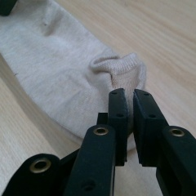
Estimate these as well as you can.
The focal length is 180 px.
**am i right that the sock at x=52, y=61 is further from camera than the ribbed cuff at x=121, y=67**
Yep

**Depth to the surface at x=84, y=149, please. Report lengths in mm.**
62 mm

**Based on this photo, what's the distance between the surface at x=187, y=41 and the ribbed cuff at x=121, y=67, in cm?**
12.8 cm

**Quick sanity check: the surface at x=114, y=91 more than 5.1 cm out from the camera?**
Yep

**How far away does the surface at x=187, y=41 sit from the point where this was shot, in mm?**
208 mm

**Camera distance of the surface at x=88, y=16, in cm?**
23.3 cm

